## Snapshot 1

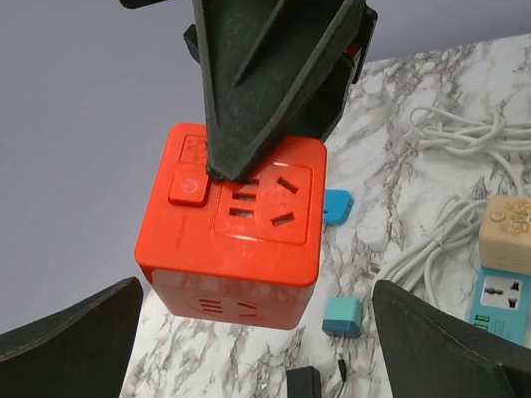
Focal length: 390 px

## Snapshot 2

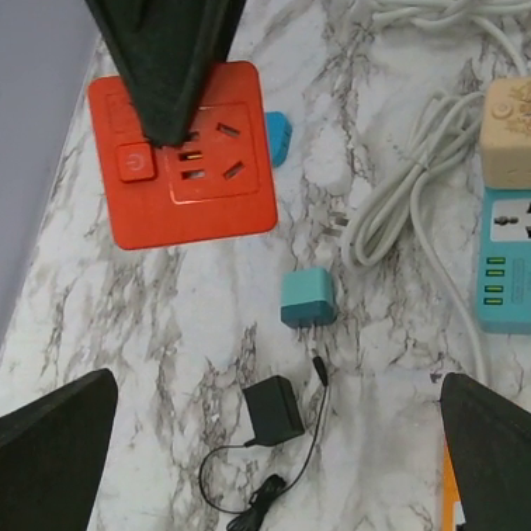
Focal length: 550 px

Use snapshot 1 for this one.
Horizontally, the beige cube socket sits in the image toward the right.
